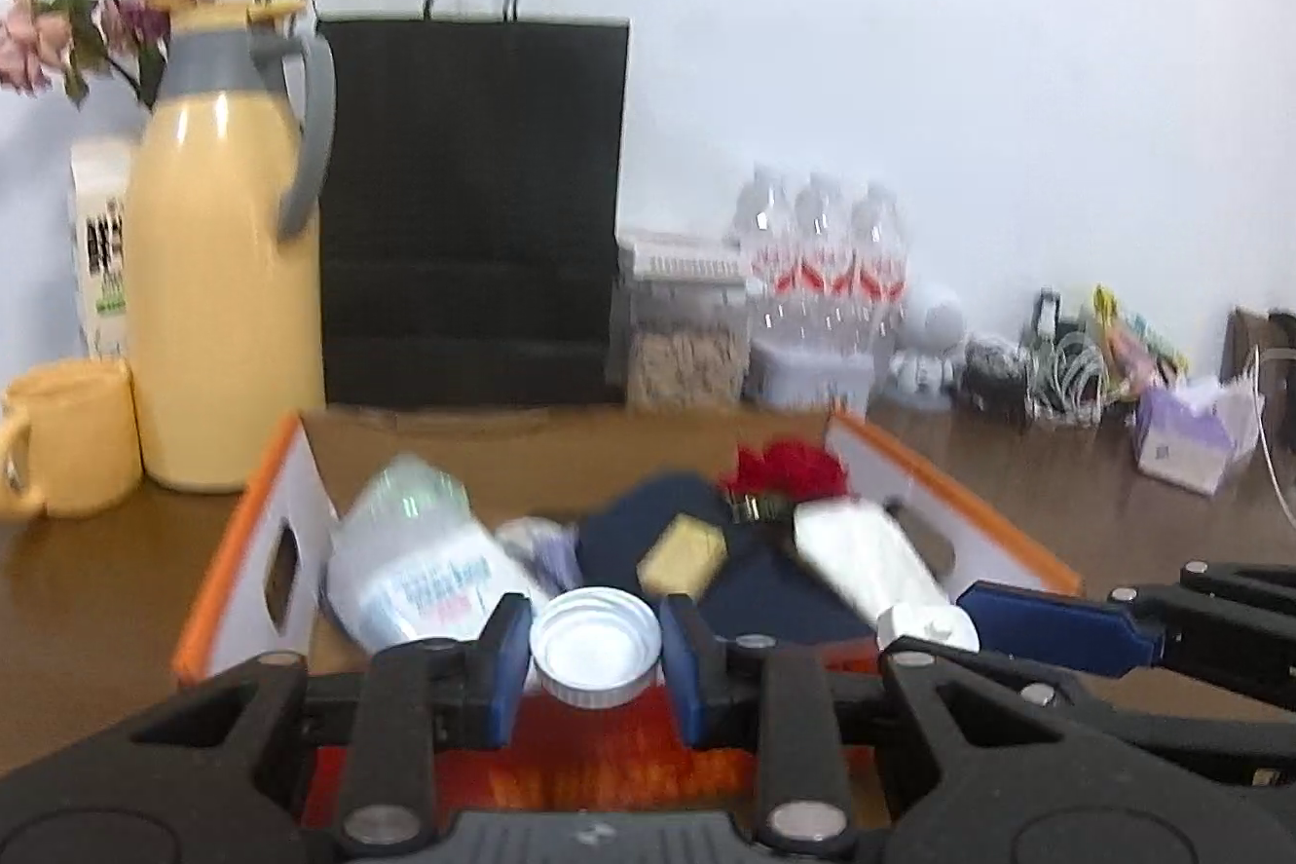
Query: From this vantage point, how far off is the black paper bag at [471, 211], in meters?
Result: about 0.541 meters
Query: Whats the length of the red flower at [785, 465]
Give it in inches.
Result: about 1.9 inches
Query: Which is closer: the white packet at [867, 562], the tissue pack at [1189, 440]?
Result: the white packet
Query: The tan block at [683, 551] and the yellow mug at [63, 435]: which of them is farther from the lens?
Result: the yellow mug
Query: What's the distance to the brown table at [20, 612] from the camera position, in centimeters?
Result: about 27.9 centimeters
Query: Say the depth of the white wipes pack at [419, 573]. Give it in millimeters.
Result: about 258 millimeters
